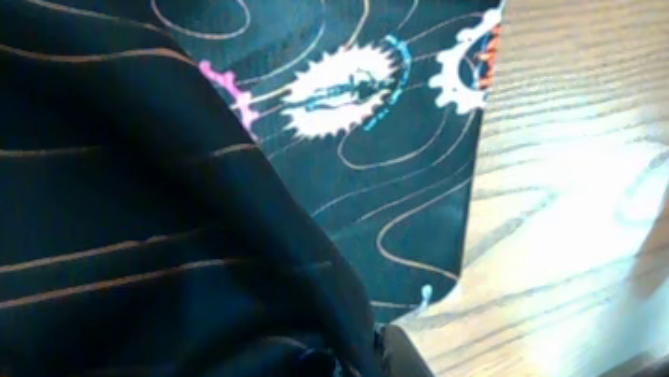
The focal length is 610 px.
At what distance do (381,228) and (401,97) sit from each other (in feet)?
0.18

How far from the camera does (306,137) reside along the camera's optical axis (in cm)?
20.1

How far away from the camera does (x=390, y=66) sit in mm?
201

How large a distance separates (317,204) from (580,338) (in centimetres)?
23.6

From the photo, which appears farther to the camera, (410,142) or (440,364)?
(440,364)

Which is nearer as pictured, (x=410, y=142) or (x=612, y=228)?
(x=410, y=142)

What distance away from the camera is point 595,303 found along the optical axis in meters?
0.36

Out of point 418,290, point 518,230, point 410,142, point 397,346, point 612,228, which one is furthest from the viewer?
point 612,228

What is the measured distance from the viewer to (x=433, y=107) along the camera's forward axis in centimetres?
22.3

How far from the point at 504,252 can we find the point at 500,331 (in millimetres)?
53

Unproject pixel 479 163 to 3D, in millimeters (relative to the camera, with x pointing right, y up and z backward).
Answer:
(63, 11, -261)

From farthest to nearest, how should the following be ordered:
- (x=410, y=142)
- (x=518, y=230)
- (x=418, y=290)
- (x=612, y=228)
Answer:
1. (x=612, y=228)
2. (x=518, y=230)
3. (x=418, y=290)
4. (x=410, y=142)

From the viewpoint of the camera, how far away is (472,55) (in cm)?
22.1

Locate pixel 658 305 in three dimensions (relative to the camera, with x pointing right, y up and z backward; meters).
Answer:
(0.219, -0.079, -0.406)

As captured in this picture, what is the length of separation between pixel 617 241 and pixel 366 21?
0.24 meters

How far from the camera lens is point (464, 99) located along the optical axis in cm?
23.0

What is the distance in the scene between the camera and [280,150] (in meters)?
0.20

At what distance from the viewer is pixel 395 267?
25.3 cm

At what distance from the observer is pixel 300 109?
7.64 inches

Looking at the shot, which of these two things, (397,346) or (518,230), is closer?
(397,346)

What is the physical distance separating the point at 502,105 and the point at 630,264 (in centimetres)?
17.7

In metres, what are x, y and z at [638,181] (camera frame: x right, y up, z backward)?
(0.169, 0.004, -0.331)

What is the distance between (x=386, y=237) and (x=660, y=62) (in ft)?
0.57
